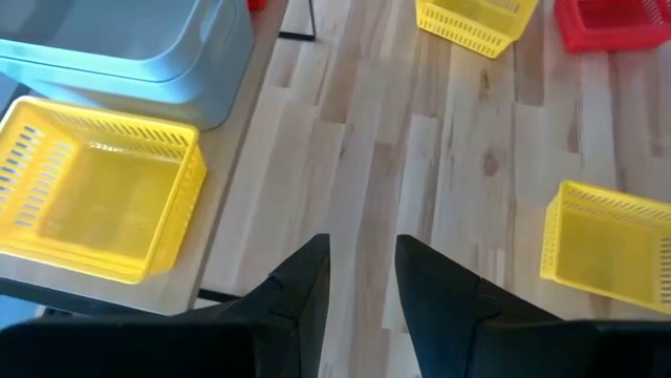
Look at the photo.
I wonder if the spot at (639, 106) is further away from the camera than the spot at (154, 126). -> Yes
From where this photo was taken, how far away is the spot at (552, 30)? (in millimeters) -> 511
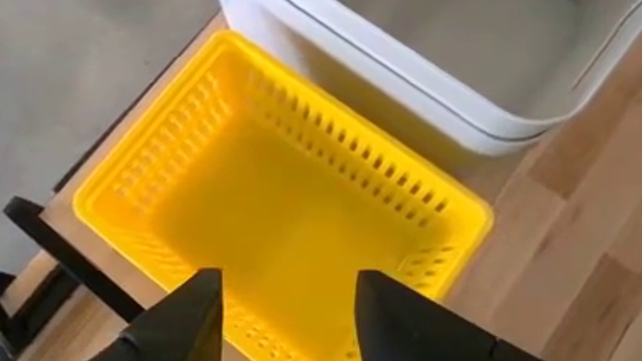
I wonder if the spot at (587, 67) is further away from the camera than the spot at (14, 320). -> No
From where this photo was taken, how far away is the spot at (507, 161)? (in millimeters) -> 321
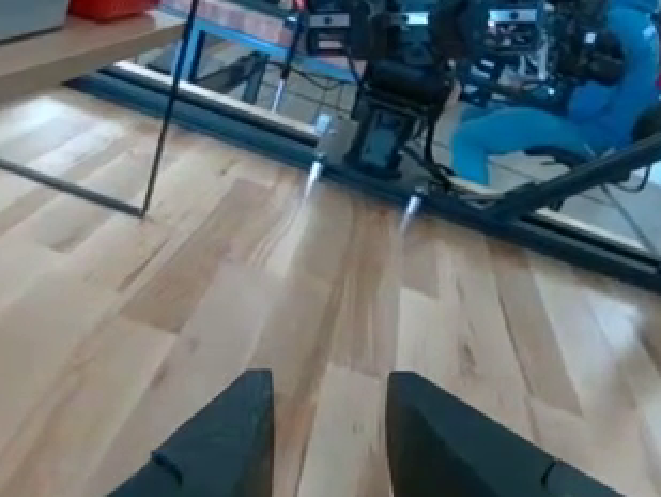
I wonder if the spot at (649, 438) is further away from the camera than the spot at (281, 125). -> No
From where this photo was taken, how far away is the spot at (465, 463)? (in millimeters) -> 75
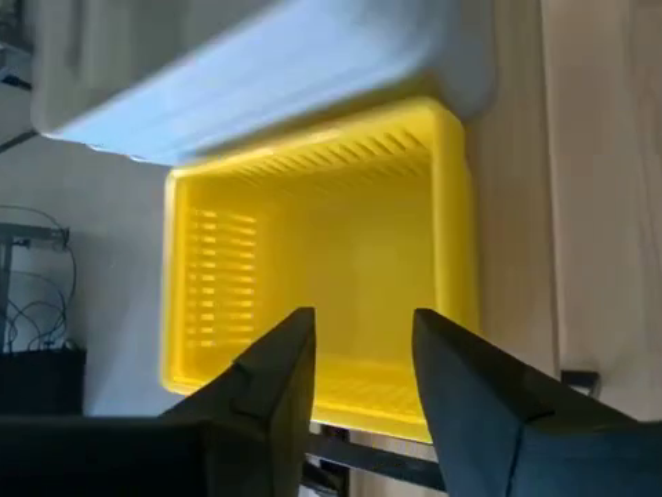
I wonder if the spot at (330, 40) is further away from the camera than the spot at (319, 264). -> No
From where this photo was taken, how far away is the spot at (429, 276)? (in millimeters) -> 218
